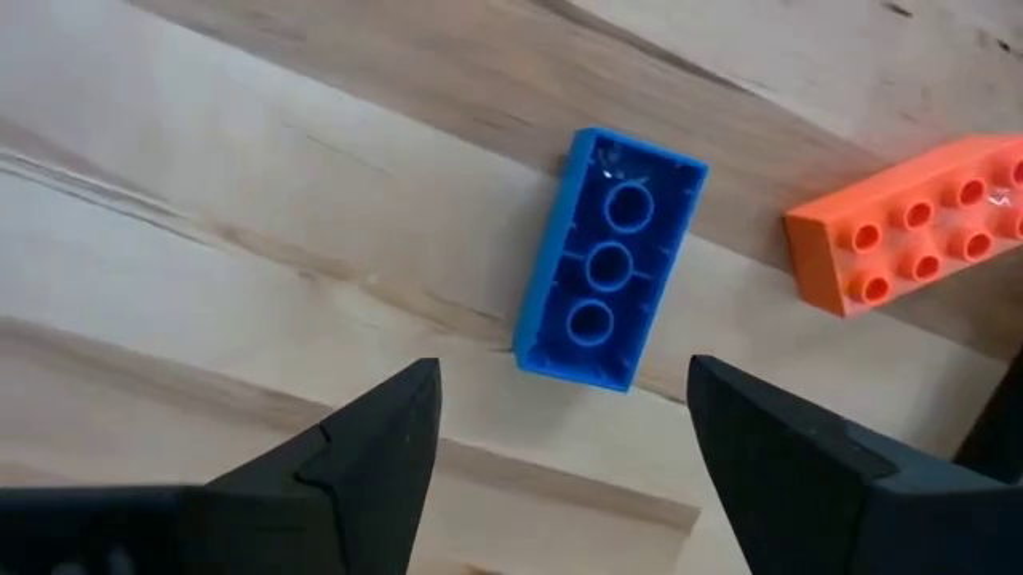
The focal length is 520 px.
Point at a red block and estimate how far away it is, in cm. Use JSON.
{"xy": [918, 224], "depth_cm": 14.9}
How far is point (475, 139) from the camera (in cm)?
14.5
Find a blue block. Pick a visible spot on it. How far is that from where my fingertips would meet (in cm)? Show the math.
Where the fingertips would meet: pixel (572, 377), depth ≈ 10.9 cm
Blue block: pixel (609, 286), depth ≈ 13.7 cm
Ahead = object depth - fingertip depth = 13.7 - 10.9 = 2.8 cm
Right of the fingertips ≈ 1.3 cm
Down from the fingertips ≈ -1.9 cm
Total distance = √(ahead² + right² + down²) = √(2.8² + 1.3² + (-1.9)²) = 3.6 cm
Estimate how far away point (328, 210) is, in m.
0.144
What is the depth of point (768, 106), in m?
0.155
